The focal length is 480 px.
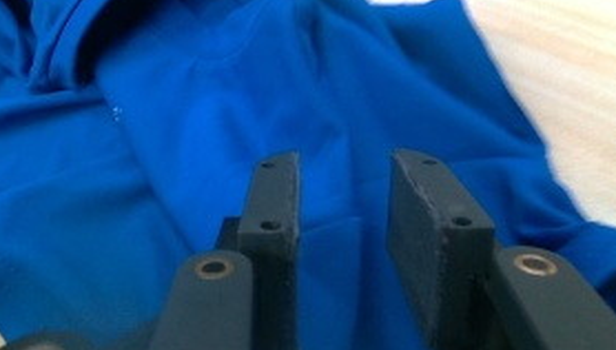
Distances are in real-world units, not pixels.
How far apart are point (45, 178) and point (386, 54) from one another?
0.125 meters

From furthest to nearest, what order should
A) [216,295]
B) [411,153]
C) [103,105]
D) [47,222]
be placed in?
[103,105] → [47,222] → [411,153] → [216,295]

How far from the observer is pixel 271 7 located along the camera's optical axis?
16.8 cm

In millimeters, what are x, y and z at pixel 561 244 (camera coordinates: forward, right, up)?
(111, 58, -16)

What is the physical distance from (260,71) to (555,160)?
0.321 feet

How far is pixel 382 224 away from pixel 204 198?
0.176ft

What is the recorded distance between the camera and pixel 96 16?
0.592ft

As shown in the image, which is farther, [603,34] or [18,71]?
[18,71]

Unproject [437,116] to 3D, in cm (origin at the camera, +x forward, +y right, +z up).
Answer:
(14.0, 3.8, 1.7)

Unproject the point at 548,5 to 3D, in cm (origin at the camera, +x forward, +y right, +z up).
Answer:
(17.2, 8.7, 6.1)

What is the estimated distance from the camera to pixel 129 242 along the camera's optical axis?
0.155 meters

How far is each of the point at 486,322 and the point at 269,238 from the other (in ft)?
0.113

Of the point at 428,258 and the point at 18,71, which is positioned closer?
the point at 428,258

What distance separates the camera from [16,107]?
19.0 centimetres

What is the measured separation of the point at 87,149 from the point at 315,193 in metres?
0.098

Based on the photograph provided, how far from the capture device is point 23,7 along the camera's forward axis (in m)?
0.210

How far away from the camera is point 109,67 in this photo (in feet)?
0.616

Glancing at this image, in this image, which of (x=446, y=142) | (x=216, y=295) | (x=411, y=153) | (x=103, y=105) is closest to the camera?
(x=216, y=295)

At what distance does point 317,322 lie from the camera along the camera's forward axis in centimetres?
10.3

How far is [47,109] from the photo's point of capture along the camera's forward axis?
191 mm

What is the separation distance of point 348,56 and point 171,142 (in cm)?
6.7

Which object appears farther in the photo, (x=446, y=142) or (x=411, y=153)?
(x=446, y=142)

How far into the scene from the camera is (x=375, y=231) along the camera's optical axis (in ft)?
0.396
